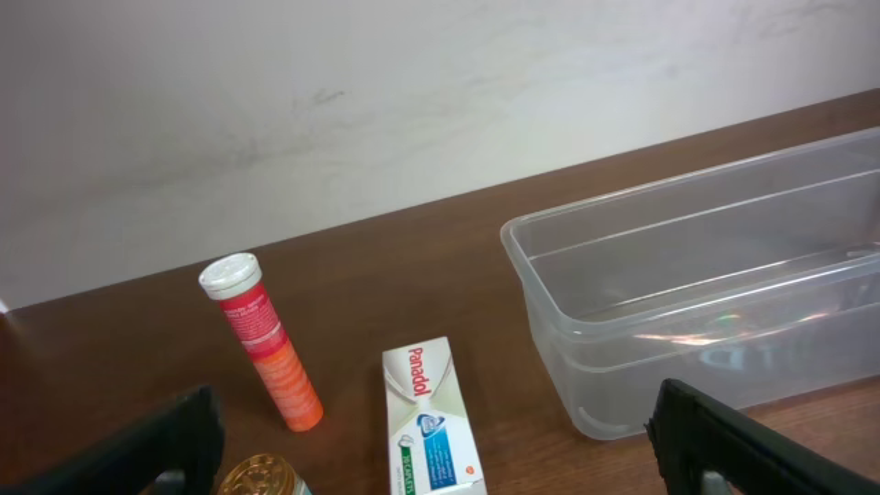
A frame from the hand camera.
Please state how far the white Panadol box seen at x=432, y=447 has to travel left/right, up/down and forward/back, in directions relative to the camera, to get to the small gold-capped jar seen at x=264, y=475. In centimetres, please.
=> Left 8.7 cm, down 0.4 cm and back 2.5 cm.
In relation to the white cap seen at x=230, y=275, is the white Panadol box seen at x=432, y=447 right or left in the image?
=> Right.
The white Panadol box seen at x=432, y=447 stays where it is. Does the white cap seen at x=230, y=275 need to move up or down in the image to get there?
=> Down.
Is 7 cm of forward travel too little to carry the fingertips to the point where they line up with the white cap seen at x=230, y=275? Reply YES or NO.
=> YES.
